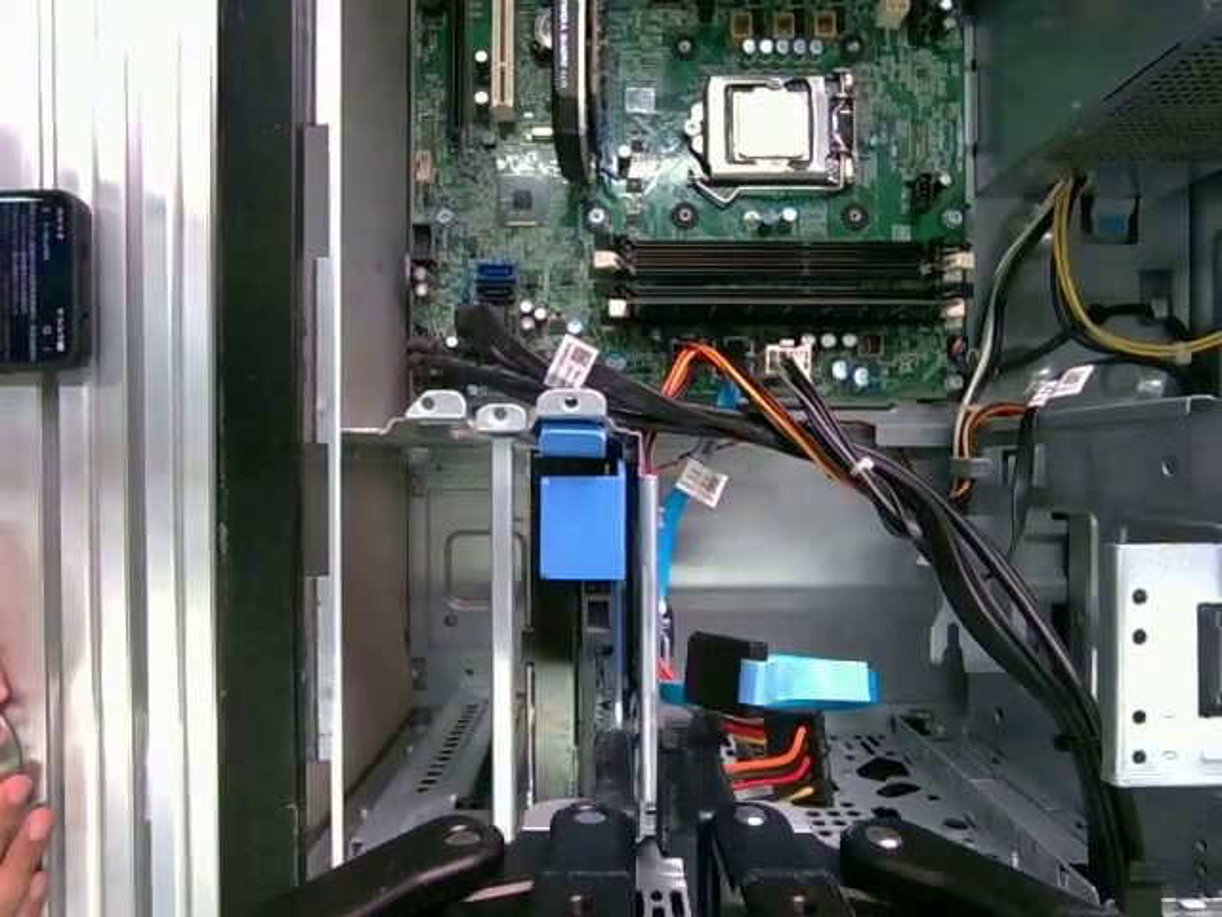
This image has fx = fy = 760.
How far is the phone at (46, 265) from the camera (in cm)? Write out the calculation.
Actual span ≈ 7.9 cm
Edge pixels: (46, 191), (46, 369)
Apparent span = 369 - 191 = 178 px
Distance from the camera = focal length · actual span / apparent span = 760 · 7.9 / 178 = 33.7 cm
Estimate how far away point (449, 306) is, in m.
0.329
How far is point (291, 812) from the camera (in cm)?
17.3
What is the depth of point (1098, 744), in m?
0.212
